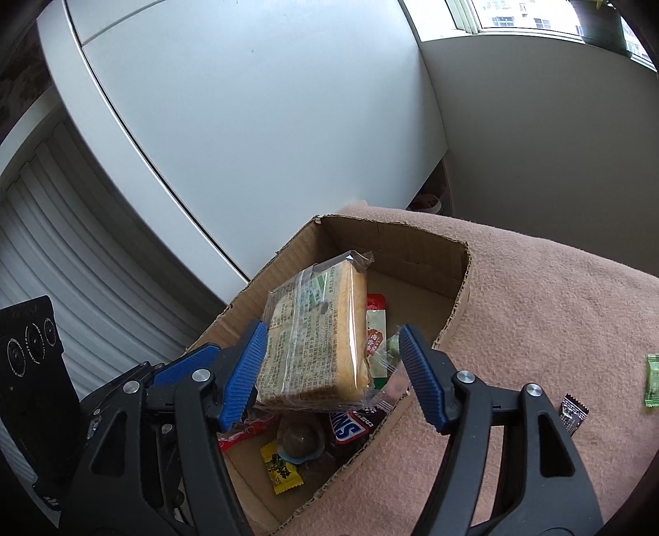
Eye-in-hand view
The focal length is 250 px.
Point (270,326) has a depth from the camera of 186 mm.
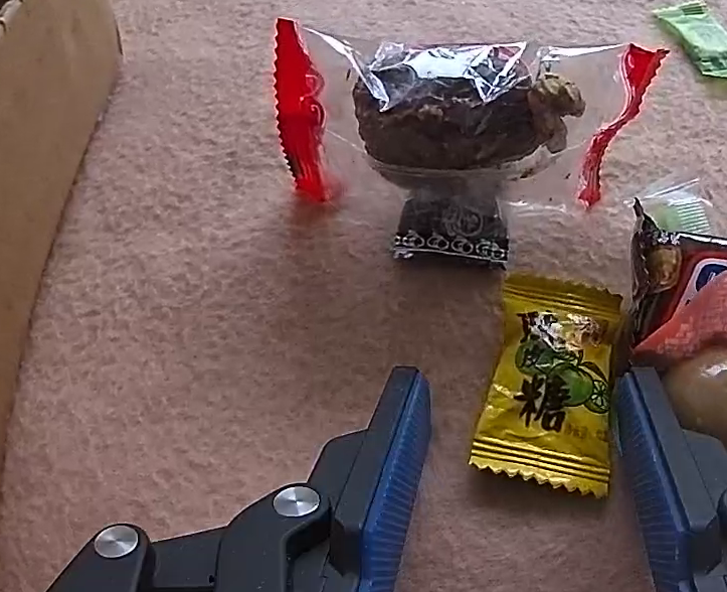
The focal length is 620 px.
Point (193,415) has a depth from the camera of 134 mm.
